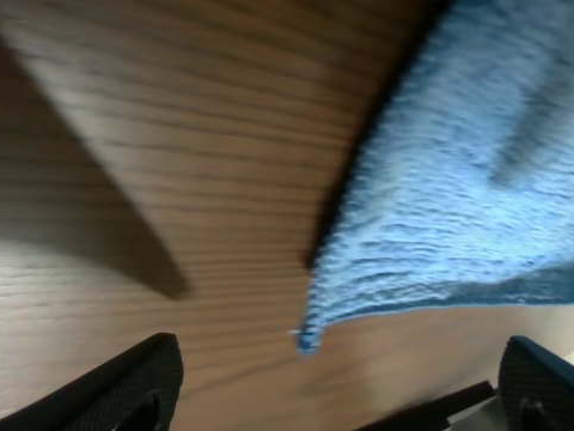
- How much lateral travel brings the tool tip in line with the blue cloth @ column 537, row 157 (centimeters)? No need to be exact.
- It comes to 6cm to the right.
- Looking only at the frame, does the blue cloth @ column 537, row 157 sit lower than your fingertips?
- No.
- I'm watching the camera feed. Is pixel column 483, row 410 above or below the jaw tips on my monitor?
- In the picture, pixel column 483, row 410 is below the jaw tips.
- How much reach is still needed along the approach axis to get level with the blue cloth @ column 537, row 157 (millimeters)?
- Looks like 45mm.
